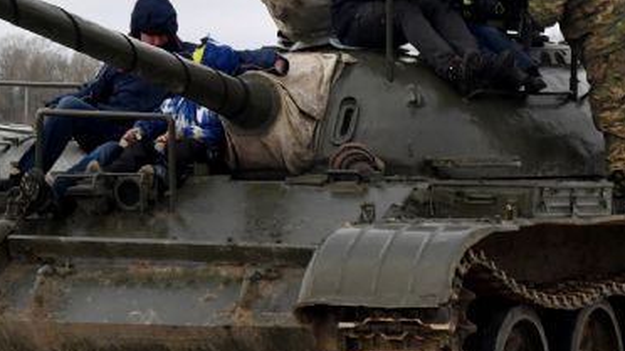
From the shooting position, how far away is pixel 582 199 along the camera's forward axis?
43.6 feet

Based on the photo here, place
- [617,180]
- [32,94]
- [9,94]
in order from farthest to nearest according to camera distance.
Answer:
[9,94], [32,94], [617,180]

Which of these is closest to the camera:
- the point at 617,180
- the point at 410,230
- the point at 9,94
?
the point at 410,230

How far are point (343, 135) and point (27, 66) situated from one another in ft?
65.9

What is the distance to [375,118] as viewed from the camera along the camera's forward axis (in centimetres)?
1373

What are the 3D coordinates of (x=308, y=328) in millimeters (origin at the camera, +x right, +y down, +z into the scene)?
(-21, 786, 11853)

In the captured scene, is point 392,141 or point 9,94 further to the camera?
point 9,94

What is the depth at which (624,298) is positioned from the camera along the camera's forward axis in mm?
14358

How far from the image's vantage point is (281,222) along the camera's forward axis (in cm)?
1274

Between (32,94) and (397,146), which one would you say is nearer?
(397,146)

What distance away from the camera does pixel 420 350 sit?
37.9 feet

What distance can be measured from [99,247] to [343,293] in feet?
6.52

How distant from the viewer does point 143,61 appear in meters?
12.5

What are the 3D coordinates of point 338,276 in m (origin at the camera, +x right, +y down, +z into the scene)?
(0.13, 0.51, 11.56)

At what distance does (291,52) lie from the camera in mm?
14291

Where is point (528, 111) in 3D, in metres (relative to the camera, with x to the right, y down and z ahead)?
(1.35, -0.40, 14.42)

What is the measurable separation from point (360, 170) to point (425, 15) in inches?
59.5

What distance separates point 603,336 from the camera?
14.1 m

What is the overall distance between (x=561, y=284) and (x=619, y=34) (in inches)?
74.0

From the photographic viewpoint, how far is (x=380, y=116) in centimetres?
1374

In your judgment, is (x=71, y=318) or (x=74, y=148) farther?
(x=74, y=148)

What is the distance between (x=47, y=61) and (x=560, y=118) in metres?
19.0

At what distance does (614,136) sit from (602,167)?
0.59 metres
